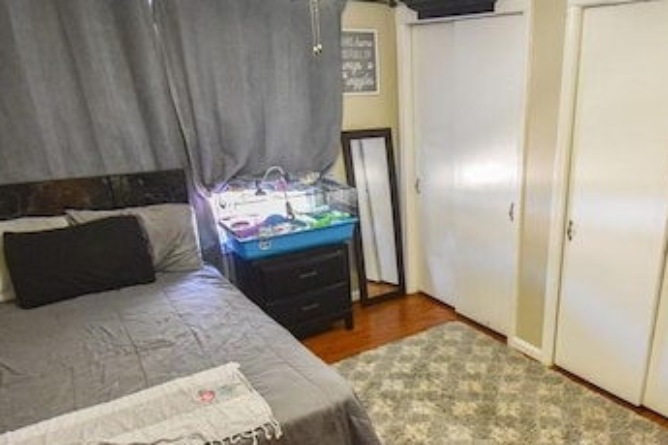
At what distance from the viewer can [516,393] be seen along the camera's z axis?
8.67 feet

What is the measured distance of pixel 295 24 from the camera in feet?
11.3

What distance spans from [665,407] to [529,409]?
0.67 m

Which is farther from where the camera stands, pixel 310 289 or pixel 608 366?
pixel 310 289

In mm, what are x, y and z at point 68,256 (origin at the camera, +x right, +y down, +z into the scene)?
(-1196, 183, 2809)

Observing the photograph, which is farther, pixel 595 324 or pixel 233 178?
pixel 233 178

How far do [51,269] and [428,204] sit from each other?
2.25m

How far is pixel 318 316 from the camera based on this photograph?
3475 mm

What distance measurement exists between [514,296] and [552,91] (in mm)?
1218

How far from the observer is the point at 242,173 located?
11.5 feet

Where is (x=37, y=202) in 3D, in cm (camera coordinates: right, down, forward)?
(-143, -7, 307)

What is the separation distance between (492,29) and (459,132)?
63 cm

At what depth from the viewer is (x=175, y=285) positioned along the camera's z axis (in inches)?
113

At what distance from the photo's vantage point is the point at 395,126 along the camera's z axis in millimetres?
3896

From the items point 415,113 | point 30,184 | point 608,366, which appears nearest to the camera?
point 608,366

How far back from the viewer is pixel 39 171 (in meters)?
3.05

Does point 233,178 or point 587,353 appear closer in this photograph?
point 587,353

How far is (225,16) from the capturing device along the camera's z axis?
3276 mm

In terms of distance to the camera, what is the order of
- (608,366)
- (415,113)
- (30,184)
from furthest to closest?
(415,113) → (30,184) → (608,366)

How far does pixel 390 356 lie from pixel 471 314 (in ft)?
2.53

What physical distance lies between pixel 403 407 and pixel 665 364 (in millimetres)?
1322

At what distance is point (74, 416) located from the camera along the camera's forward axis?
1772 millimetres

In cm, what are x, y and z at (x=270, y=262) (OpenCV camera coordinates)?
(-35, 25, 329)
